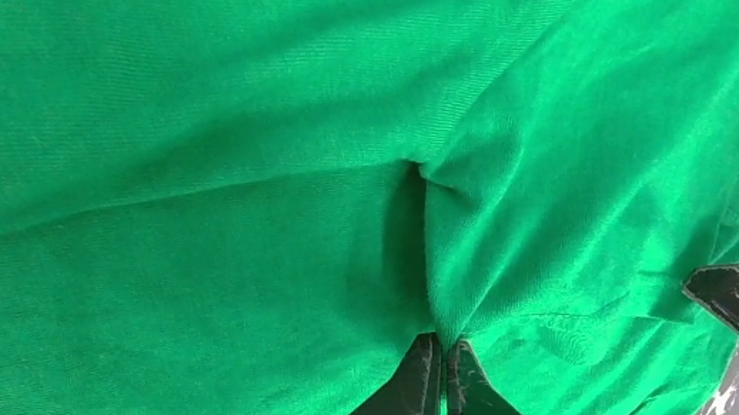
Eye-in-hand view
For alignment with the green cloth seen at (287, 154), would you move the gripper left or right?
left
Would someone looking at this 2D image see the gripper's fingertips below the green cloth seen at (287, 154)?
yes
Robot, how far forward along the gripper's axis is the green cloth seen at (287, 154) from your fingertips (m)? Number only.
0.010
